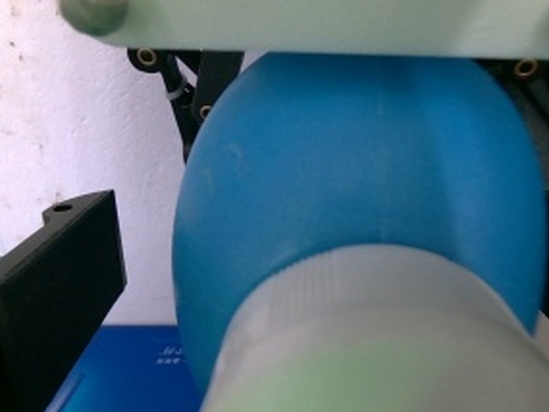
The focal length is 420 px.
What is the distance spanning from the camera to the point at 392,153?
0.07 m

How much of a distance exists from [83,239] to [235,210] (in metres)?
0.04

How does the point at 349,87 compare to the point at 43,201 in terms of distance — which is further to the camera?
the point at 43,201

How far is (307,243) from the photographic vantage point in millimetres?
65

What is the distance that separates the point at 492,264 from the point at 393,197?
0.02m

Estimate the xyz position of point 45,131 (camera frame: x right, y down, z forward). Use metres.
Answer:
(-0.135, -0.044, 0.245)

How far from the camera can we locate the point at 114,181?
0.26 meters

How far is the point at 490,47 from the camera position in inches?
2.47

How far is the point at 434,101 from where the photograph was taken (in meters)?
0.07

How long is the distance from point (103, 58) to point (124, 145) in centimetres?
5.0

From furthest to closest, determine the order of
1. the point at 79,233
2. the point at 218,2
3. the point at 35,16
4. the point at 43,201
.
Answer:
the point at 43,201 → the point at 35,16 → the point at 79,233 → the point at 218,2

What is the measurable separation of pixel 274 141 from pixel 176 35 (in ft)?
0.07

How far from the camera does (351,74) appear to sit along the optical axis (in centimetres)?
6.7

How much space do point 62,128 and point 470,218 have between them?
0.792 feet

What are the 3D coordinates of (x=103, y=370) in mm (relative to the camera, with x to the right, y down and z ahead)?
(-101, 97, 248)

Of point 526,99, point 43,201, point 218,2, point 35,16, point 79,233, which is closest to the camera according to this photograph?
point 218,2

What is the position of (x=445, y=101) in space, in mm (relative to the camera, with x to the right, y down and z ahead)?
(28, -17, 66)

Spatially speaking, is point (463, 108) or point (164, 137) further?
point (164, 137)

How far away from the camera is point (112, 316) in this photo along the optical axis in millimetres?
287

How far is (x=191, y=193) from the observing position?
0.249 feet

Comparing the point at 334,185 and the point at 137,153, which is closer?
the point at 334,185

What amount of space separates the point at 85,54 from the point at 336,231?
220mm

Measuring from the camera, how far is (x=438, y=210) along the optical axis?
2.57 inches
